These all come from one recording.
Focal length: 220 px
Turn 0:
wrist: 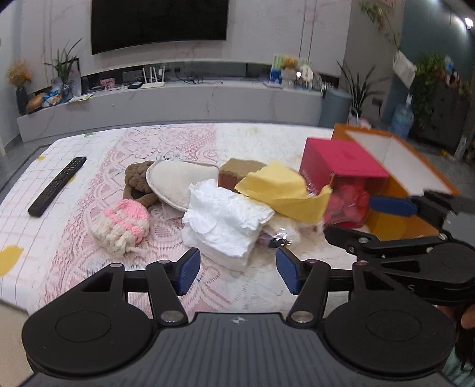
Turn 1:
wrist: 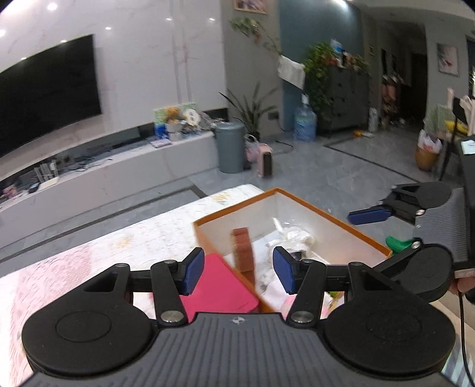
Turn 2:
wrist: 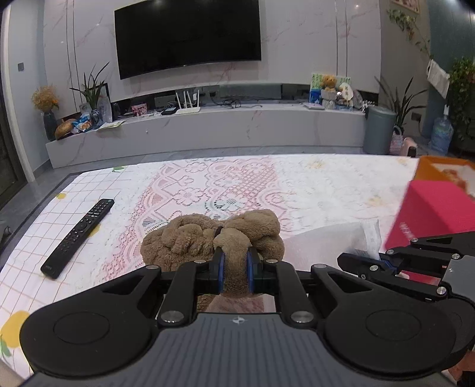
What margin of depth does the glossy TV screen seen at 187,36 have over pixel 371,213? The glossy TV screen seen at 187,36 is farther by 0.959 m.
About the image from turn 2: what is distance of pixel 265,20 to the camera The depth is 1.313 m.
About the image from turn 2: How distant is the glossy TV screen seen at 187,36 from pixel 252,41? Roughly 0.496 m in a straight line.
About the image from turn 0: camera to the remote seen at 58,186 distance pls Around 0.374 m.
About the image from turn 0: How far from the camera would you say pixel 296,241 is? About 0.286 m.
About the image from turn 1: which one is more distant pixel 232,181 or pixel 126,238 Pixel 232,181 is deeper.
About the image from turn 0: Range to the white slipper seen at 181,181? About 0.345 m.
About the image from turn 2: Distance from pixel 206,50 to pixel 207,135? That's roughly 0.678 m.
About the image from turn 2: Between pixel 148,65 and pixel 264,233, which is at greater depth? It's pixel 148,65.
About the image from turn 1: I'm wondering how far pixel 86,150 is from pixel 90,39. The distance is about 0.916 m.
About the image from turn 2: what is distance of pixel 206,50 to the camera Roughly 1.391 m from the viewpoint.
